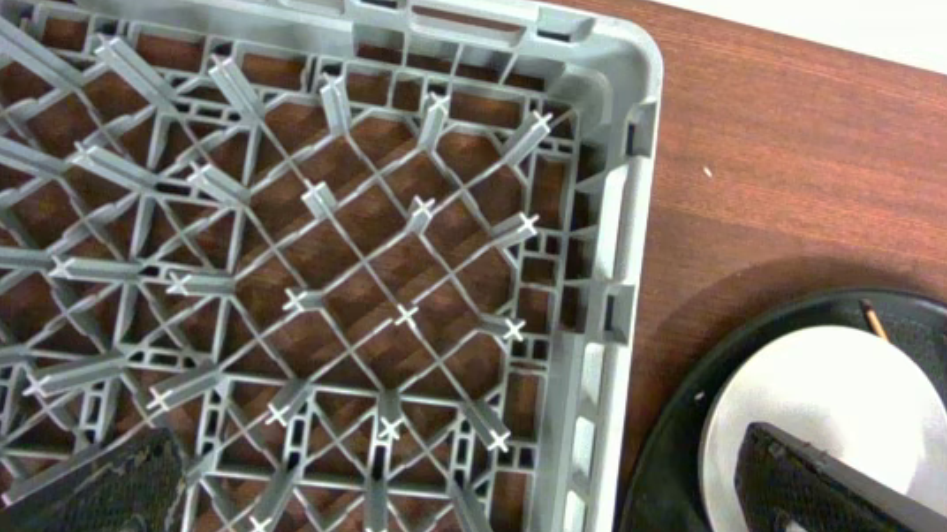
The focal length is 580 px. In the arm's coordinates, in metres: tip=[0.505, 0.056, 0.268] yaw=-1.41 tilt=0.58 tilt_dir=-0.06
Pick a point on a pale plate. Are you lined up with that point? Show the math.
Pale plate: pixel (829, 382)
Going straight down, the gripper lands at: (401, 352)
Gap right in the picture ≈ 0.293 m
Gap up in the picture ≈ -0.021 m
Picture right, in the arm's axes = (cos(yaw), sin(yaw)) = (cos(-1.41), sin(-1.41)) = (0.160, -0.987)
Picture up, in the arm's axes = (-sin(yaw), cos(yaw)) = (0.987, 0.160)
Move = gap right · picture right + gap up · picture up = 0.293 · (0.160, -0.987) + (-0.021) · (0.987, 0.160) = (0.026, -0.293) m
New position = tip + move = (0.505, 0.056) + (0.026, -0.293) = (0.531, -0.237) m
Distance to move = √(0.026² + (-0.293)²) = 0.294 m
Lined up (within 0.02 m)? 0.294 ≥ 0.02, so no
